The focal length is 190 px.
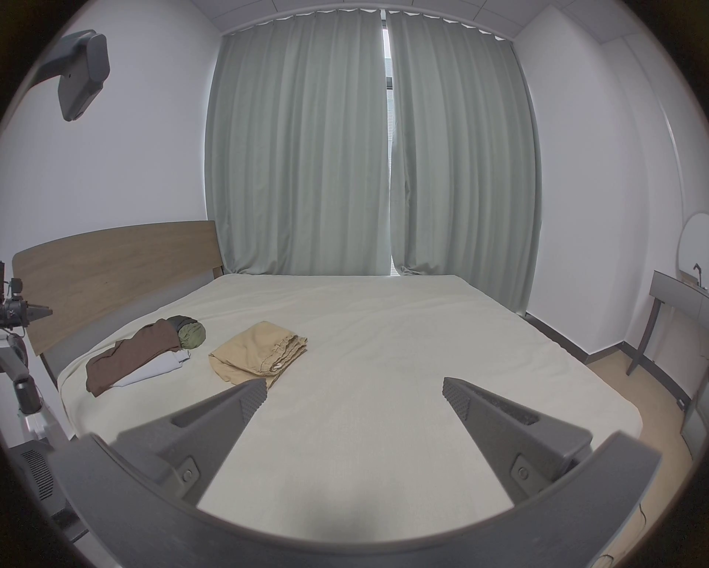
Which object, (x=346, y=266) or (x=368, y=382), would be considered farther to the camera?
(x=346, y=266)

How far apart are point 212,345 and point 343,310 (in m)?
0.55

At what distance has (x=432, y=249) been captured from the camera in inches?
55.06

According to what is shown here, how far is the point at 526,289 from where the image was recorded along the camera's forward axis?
1383 mm

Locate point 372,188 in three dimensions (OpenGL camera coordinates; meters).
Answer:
(0.131, 0.694, -1.288)

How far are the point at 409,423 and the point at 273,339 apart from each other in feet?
1.52

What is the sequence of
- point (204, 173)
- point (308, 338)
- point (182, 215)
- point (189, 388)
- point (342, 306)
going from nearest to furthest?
1. point (189, 388)
2. point (308, 338)
3. point (342, 306)
4. point (182, 215)
5. point (204, 173)

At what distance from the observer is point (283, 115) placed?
1094mm

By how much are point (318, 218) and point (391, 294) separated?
2.575 feet

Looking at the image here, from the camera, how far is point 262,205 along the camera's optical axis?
135.2cm

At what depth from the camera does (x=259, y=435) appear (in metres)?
0.30

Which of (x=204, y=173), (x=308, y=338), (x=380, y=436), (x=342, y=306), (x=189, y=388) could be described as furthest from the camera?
(x=204, y=173)

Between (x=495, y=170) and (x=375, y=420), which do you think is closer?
(x=375, y=420)

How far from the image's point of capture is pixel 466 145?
3.630ft

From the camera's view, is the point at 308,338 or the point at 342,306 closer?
the point at 308,338

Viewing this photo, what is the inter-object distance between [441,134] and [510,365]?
1.49m

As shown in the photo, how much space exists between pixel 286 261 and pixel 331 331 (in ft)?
3.30

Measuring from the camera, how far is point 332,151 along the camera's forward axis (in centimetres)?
120.5

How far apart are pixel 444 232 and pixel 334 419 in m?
1.42

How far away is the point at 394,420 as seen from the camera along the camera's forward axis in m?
0.34

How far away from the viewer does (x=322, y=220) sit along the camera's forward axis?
1356mm

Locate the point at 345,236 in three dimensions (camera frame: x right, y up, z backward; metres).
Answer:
(-0.066, 0.361, -1.423)

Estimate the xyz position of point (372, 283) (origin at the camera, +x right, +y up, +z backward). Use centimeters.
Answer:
(12.3, 0.9, -126.2)
